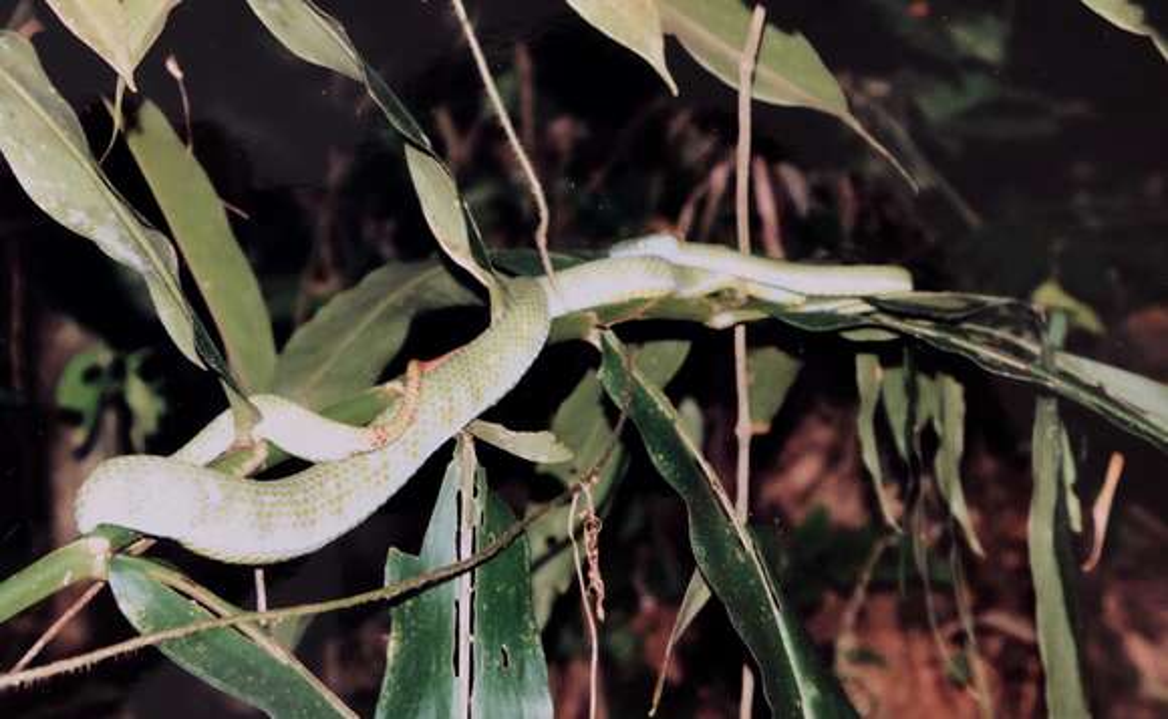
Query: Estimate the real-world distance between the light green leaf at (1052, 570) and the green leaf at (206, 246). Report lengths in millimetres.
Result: around 285 mm
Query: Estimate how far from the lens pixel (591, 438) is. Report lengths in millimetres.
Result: around 601 mm
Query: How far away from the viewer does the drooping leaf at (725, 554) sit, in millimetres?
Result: around 461 mm
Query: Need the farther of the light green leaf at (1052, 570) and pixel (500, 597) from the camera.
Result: the light green leaf at (1052, 570)
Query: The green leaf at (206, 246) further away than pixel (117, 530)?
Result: yes
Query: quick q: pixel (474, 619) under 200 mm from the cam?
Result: no
